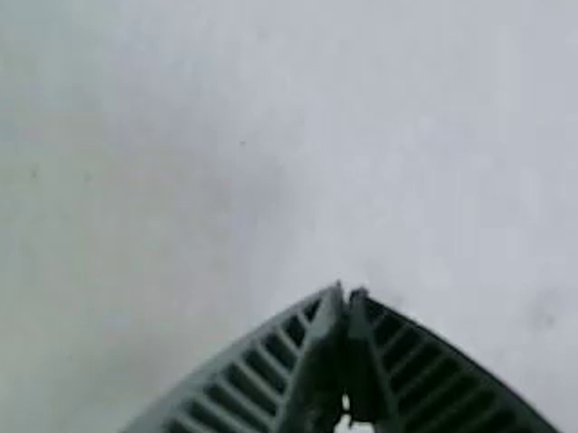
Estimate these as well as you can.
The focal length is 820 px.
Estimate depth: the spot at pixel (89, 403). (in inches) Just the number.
6.1
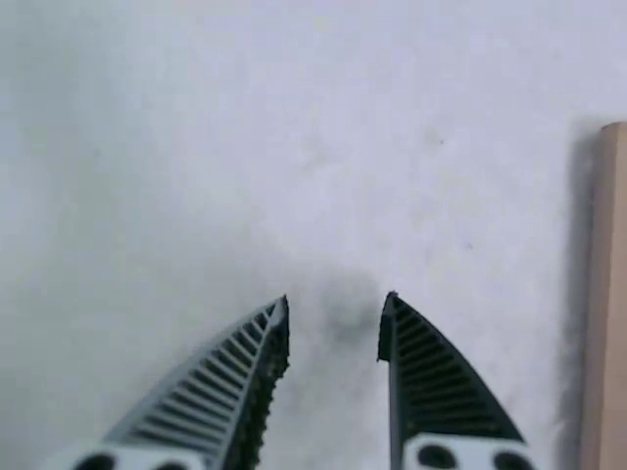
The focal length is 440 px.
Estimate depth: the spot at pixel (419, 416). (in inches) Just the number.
3.3
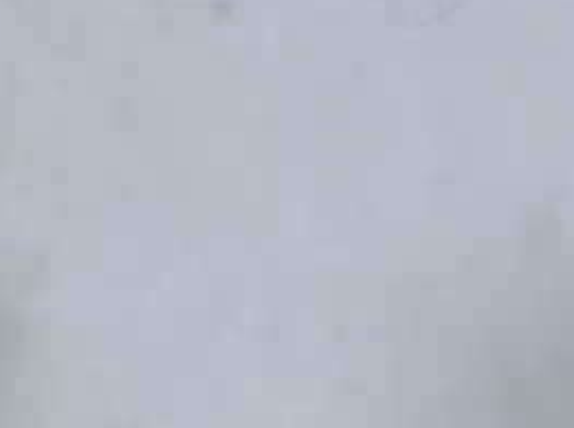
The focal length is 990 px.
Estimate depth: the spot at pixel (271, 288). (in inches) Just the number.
6.6
